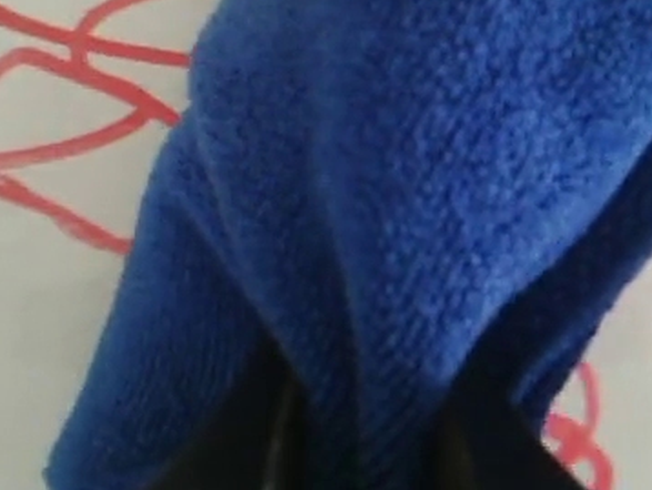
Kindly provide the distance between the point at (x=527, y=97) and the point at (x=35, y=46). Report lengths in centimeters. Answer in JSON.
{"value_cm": 9.4}
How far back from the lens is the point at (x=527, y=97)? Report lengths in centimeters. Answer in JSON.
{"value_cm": 8.8}
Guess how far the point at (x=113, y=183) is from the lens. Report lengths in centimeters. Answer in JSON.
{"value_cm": 15.4}
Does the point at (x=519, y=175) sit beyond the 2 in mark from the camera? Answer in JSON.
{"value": true}
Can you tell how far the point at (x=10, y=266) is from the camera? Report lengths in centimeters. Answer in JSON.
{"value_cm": 15.8}
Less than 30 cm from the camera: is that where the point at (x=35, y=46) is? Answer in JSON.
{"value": true}
